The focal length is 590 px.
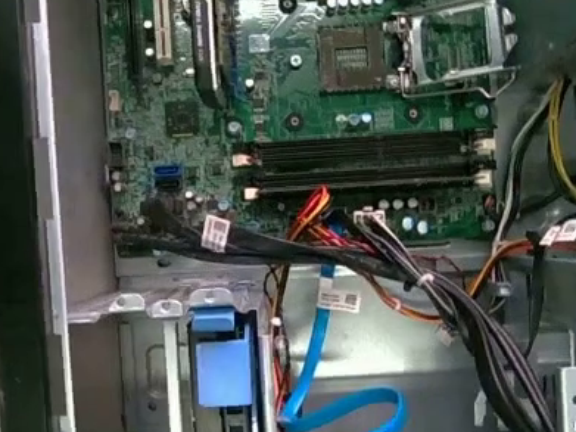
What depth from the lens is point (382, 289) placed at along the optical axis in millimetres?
359

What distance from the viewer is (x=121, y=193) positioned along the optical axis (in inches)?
14.55

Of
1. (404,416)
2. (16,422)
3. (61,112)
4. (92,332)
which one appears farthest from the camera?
(92,332)

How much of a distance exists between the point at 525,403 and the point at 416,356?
117 millimetres

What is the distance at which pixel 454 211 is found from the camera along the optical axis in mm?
375

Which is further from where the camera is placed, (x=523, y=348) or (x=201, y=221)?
(x=201, y=221)

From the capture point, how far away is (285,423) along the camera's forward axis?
291mm

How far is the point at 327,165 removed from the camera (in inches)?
14.64

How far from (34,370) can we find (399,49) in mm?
284

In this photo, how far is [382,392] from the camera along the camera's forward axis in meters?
0.264

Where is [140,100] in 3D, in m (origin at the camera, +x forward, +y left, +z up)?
(0.374, 0.094, 0.073)

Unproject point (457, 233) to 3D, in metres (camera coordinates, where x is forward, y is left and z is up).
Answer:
(0.375, -0.107, -0.012)

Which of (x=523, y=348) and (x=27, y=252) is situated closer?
(x=27, y=252)

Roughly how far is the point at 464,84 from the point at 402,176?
0.221 feet

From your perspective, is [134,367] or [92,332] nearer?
[92,332]

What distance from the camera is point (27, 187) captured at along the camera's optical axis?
21.5cm

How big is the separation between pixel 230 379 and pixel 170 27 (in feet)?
0.748

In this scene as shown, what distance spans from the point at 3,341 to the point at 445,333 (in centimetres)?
27.4

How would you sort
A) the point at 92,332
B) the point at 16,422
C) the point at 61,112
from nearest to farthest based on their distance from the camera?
the point at 16,422, the point at 61,112, the point at 92,332

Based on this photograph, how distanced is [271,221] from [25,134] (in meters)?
0.182

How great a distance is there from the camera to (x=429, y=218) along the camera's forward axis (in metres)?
0.373

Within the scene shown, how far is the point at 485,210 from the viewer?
1.203ft

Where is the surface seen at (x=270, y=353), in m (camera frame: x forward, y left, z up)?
(0.242, 0.007, -0.057)
